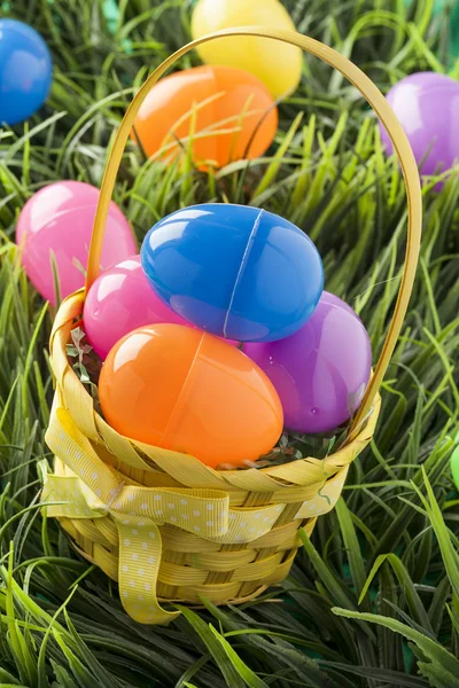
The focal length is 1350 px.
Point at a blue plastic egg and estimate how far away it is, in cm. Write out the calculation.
Position in the image: (235, 270)
Edges: (144, 242), (318, 297)
Size in the image = sqrt((318 - 144)^2 + (297 - 242)^2) = 182 px
Real size: about 6.0 cm
Depth = focal length * real size / size in the image = 1350 * 6.0 / 182 = 44.5 cm
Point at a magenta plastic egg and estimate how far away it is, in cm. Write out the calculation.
Position in the image: (123, 306)
Edges: (83, 320), (156, 296)
Size in the image = sqrt((156 - 83)^2 + (320 - 296)^2) = 77 px
Real size: about 2.7 cm
Depth = focal length * real size / size in the image = 1350 * 2.7 / 77 = 47.3 cm
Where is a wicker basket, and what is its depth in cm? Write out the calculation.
Position in the image: (176, 491)
Edges: (139, 619), (323, 46)
Size in the image = sqrt((323 - 139)^2 + (619 - 46)^2) = 602 px
Real size: about 19.8 cm
Depth = focal length * real size / size in the image = 1350 * 19.8 / 602 = 44.4 cm
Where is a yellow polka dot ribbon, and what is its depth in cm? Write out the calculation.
Position in the image: (152, 513)
Edges: (44, 487), (328, 510)
Size in the image = sqrt((328 - 44)^2 + (510 - 487)^2) = 285 px
Real size: about 9.3 cm
Depth = focal length * real size / size in the image = 1350 * 9.3 / 285 = 44.1 cm
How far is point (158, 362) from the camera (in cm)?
43.0
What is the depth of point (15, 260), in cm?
55.9
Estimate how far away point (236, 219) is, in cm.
44.0
